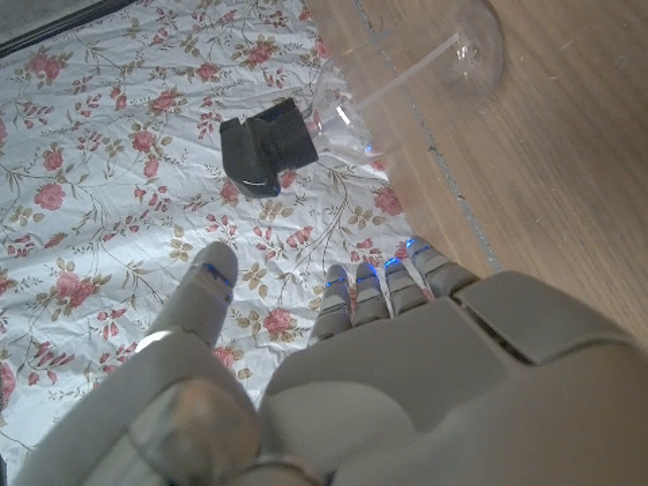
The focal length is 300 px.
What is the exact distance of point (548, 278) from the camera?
20.6 centimetres

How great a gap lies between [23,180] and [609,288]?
1.034 meters

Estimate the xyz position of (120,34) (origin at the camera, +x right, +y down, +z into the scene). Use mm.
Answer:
(-508, -486, 841)

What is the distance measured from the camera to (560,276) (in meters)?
0.192

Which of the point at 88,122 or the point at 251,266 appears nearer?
the point at 251,266

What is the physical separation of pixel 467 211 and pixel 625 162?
176 mm

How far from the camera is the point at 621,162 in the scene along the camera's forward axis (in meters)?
0.123

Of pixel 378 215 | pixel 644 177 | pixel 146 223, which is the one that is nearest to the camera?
pixel 644 177

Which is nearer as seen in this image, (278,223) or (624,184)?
(624,184)

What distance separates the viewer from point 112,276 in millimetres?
659

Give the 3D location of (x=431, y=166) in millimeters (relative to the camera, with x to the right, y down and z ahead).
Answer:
(127, -82, 345)

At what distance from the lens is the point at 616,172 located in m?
0.127

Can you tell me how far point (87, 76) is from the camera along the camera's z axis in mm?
821

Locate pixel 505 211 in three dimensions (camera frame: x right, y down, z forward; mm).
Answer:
(147, -24, 230)

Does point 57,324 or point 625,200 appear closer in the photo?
point 625,200

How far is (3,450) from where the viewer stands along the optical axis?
0.594 m

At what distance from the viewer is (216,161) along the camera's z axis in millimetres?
683

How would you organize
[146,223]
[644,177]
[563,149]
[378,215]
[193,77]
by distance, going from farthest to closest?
[193,77]
[146,223]
[378,215]
[563,149]
[644,177]

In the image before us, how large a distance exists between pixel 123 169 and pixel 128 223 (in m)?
0.118

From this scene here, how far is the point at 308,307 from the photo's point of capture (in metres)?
0.549

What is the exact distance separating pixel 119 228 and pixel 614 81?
2.567 feet

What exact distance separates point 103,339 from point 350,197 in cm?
52.1

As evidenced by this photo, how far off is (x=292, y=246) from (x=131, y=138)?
1.455ft
